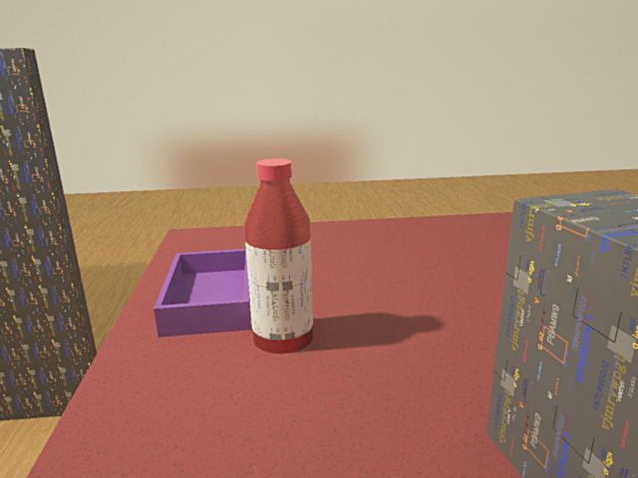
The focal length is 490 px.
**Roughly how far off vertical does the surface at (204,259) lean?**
0 degrees

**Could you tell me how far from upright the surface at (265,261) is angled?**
0 degrees

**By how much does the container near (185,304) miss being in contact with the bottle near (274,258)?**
0.7cm

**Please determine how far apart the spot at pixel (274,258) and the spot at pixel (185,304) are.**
12.1cm

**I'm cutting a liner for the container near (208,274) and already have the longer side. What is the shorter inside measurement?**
8.1cm

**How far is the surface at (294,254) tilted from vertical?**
0 degrees

